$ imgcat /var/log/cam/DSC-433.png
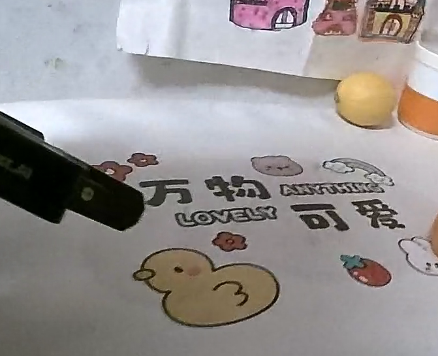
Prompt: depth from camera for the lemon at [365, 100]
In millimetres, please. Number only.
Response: 453

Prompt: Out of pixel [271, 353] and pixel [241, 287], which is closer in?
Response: pixel [271, 353]

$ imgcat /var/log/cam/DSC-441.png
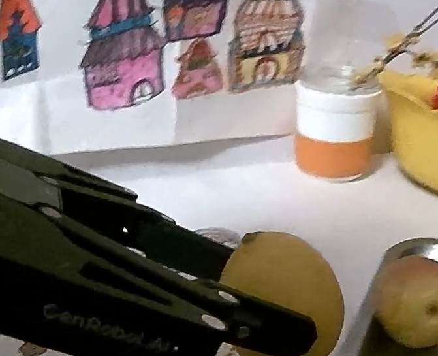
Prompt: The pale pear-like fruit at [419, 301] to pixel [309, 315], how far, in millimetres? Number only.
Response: 85

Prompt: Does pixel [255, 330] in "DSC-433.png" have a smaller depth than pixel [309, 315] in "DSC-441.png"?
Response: No.

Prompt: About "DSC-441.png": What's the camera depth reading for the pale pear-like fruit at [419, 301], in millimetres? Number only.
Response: 229

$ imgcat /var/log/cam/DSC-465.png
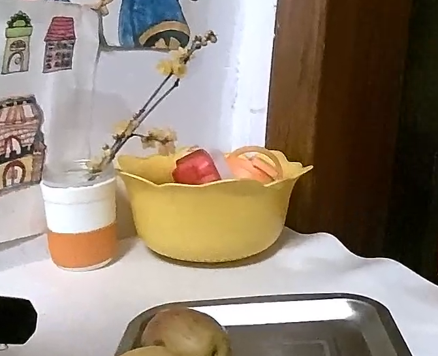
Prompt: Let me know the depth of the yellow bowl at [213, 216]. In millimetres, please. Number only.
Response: 469

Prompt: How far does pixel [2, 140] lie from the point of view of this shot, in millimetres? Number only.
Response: 481

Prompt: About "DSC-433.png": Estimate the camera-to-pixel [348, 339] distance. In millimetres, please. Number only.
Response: 211

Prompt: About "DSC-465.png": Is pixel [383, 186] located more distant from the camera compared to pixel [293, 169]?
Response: Yes.

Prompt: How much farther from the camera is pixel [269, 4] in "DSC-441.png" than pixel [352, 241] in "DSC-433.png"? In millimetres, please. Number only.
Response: 170

